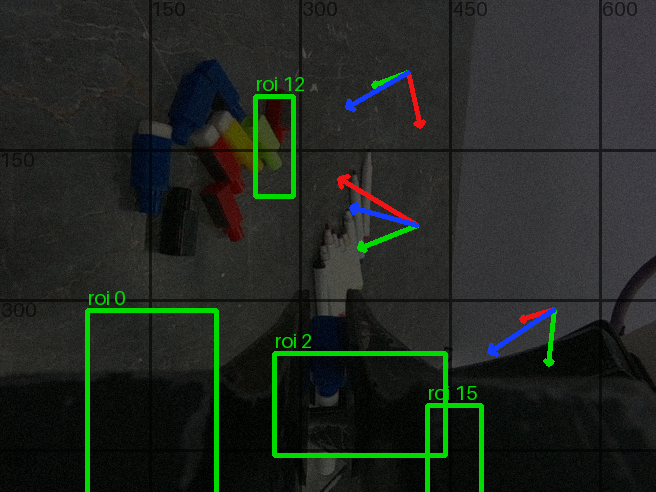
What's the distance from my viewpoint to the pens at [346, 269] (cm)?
35.2
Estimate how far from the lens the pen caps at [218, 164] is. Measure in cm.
20.6
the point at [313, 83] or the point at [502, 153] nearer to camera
point at [313, 83]
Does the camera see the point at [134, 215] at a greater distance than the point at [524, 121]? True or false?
False
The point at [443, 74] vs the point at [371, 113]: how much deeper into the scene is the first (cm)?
19.0
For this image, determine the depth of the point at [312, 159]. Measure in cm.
30.2
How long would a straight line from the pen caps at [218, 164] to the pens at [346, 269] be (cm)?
17.3
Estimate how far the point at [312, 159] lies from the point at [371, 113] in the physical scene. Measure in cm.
11.3
